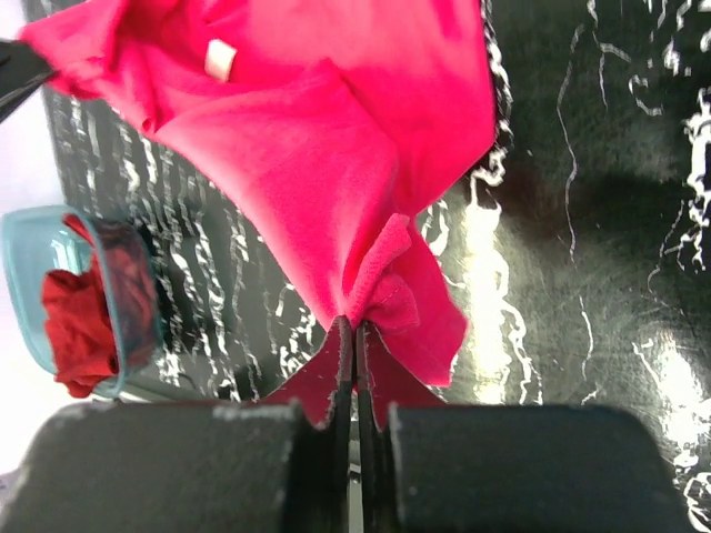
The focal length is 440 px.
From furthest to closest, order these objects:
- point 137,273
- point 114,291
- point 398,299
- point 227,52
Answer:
1. point 137,273
2. point 114,291
3. point 227,52
4. point 398,299

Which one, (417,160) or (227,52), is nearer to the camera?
(417,160)

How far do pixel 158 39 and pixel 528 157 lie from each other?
28.3 cm

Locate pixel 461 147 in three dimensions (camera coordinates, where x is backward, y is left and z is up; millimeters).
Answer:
(-274, -64, 78)

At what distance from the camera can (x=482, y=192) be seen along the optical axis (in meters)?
0.290

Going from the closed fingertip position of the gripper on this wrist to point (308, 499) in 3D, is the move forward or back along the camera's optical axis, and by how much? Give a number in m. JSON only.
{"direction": "back", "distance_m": 0.101}

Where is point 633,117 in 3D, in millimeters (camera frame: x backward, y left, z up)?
(-232, -148, 83)

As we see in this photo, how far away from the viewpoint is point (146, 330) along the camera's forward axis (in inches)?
21.76

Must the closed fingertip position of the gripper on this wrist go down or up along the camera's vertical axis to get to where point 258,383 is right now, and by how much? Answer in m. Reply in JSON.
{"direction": "down", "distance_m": 0.106}

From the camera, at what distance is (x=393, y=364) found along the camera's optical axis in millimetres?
101

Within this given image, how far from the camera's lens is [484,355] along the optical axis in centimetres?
31.2

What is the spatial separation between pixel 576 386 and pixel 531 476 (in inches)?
11.19

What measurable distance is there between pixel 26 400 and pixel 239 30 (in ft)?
2.410

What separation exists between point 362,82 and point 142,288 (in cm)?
41.0

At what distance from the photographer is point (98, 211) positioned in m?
0.643

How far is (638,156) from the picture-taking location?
0.235 metres

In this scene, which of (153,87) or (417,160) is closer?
(417,160)

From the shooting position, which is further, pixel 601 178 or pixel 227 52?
pixel 227 52

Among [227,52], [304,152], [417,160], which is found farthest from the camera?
[227,52]

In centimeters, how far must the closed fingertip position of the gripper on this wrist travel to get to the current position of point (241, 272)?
33.9

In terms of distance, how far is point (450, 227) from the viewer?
1.015 feet

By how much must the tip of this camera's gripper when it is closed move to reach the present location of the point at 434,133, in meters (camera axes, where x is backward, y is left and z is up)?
(-0.128, -0.050, 0.107)

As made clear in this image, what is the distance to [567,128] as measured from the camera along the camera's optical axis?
0.253 m

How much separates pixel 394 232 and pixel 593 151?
0.170m

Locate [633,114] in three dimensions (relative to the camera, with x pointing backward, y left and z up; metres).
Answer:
(-0.232, -0.148, 0.084)

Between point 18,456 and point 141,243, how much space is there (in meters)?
0.474

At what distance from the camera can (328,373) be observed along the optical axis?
0.095 meters
